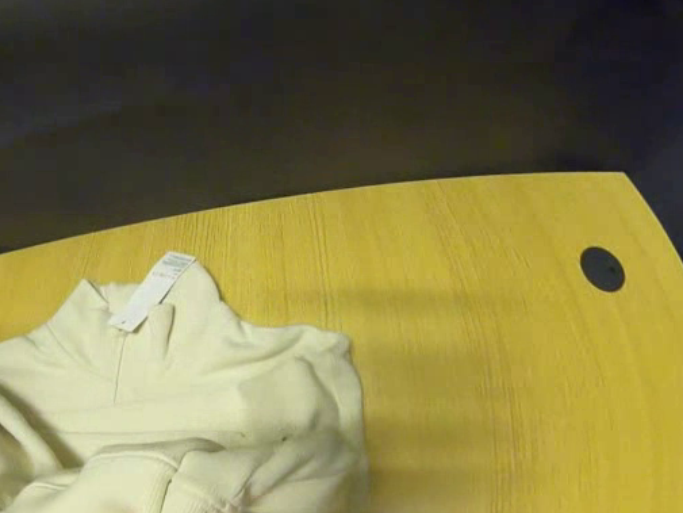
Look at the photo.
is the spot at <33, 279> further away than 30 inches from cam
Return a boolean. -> false
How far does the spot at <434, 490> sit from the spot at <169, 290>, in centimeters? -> 32.8 centimeters
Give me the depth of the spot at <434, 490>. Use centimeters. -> 29.2 centimeters
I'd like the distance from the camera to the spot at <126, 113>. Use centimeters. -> 33.3 centimeters
